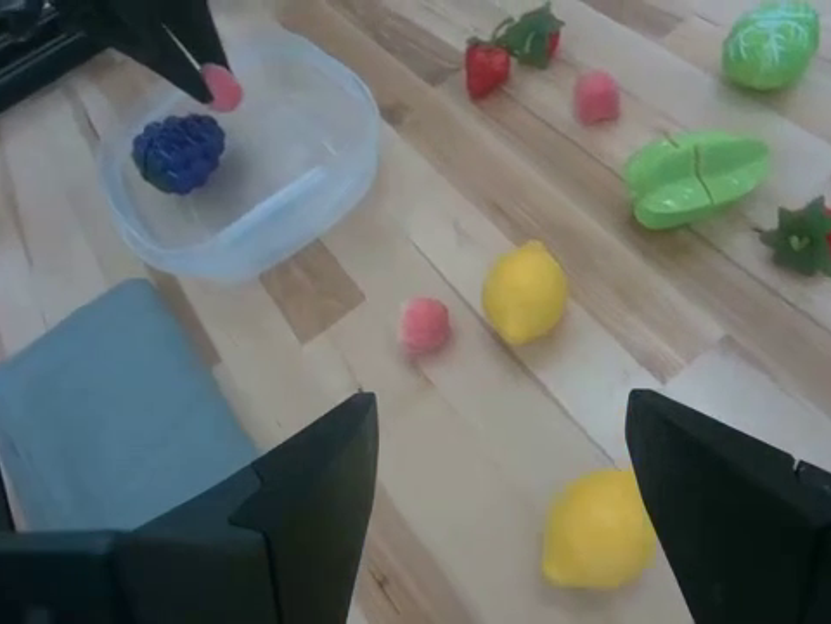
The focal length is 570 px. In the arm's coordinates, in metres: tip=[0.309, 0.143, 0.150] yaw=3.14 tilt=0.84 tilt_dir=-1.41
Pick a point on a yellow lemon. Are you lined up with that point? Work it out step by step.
Yellow lemon: pixel (527, 279)
Where the gripper would land, going straight down: (541, 518)
Error right in the picture ≈ 0.002 m
Error up in the picture ≈ 0.106 m
Picture right, in the arm's axes = (cos(yaw), sin(yaw)) = (cos(3.14), sin(3.14)) = (-1.000, 0.002)
Picture up, in the arm's axes = (-sin(yaw), cos(yaw)) = (-0.002, -1.000)
Move = error right · picture right + error up · picture up = 0.002 · (-1.000, 0.002) + 0.106 · (-0.002, -1.000) = (-0.002, -0.106) m
New position = tip + move = (0.309, 0.143) + (-0.002, -0.106) = (0.307, 0.037) m
Distance to move = √((-0.002)² + (-0.106)²) = 0.106 m
Lined up (within 0.02 m)? 0.106 ≥ 0.02, so no
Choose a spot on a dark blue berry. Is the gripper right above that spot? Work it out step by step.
Dark blue berry: pixel (180, 141)
Where the gripper would land, going straight down: (541, 518)
Error right in the picture ≈ -0.218 m
Error up in the picture ≈ 0.236 m
Picture right, in the arm's axes = (cos(yaw), sin(yaw)) = (cos(3.14), sin(3.14)) = (-1.000, 0.002)
Picture up, in the arm's axes = (-sin(yaw), cos(yaw)) = (-0.002, -1.000)
Move = error right · picture right + error up · picture up = -0.218 · (-1.000, 0.002) + 0.236 · (-0.002, -1.000) = (0.218, -0.236) m
New position = tip + move = (0.309, 0.143) + (0.218, -0.236) = (0.527, -0.093) m
Distance to move = √(0.218² + (-0.236)²) = 0.321 m
Lined up (within 0.02 m)? 0.321 ≥ 0.02, so no
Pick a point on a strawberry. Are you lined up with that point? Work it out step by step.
Strawberry: pixel (807, 241)
Where the gripper would land, going straight down: (541, 518)
Error right in the picture ≈ 0.136 m
Error up in the picture ≈ 0.119 m
Picture right, in the arm's axes = (cos(yaw), sin(yaw)) = (cos(3.14), sin(3.14)) = (-1.000, 0.002)
Picture up, in the arm's axes = (-sin(yaw), cos(yaw)) = (-0.002, -1.000)
Move = error right · picture right + error up · picture up = 0.136 · (-1.000, 0.002) + 0.119 · (-0.002, -1.000) = (-0.136, -0.119) m
New position = tip + move = (0.309, 0.143) + (-0.136, -0.119) = (0.173, 0.024) m
Distance to move = √((-0.136)² + (-0.119)²) = 0.181 m
Lined up (within 0.02 m)? 0.181 ≥ 0.02, so no
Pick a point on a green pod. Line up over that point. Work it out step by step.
Green pod: pixel (693, 172)
Where the gripper would land, going straight down: (541, 518)
Error right in the picture ≈ 0.090 m
Error up in the picture ≈ 0.162 m
Picture right, in the arm's axes = (cos(yaw), sin(yaw)) = (cos(3.14), sin(3.14)) = (-1.000, 0.002)
Picture up, in the arm's axes = (-sin(yaw), cos(yaw)) = (-0.002, -1.000)
Move = error right · picture right + error up · picture up = 0.090 · (-1.000, 0.002) + 0.162 · (-0.002, -1.000) = (-0.090, -0.162) m
New position = tip + move = (0.309, 0.143) + (-0.090, -0.162) = (0.219, -0.019) m
Distance to move = √((-0.090)² + (-0.162)²) = 0.185 m
Lined up before moving (within 0.02 m)? 0.185 ≥ 0.02, so no
